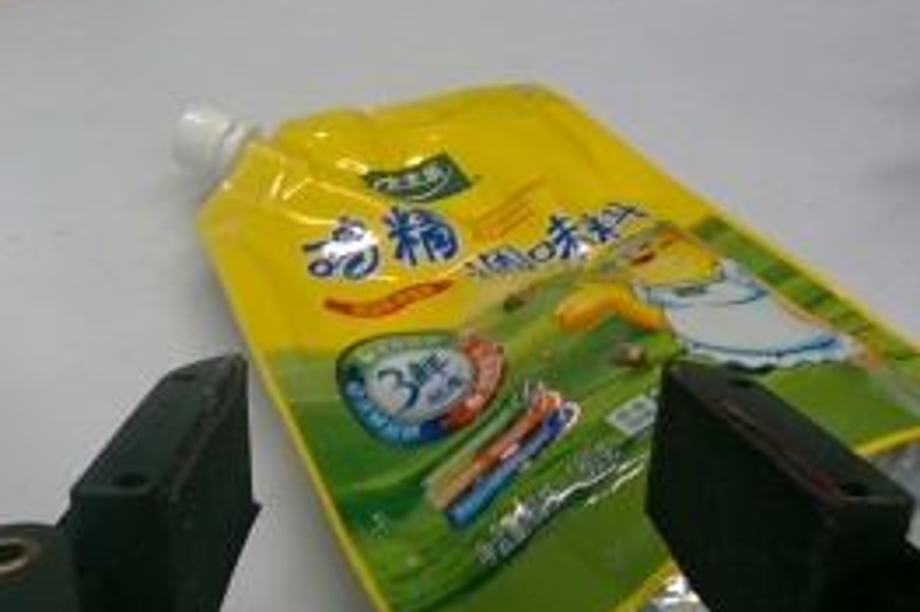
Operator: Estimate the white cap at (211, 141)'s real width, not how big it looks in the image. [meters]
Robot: 0.020 m, roughly.
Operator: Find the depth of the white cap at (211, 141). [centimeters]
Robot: Estimated at 22.7 cm.
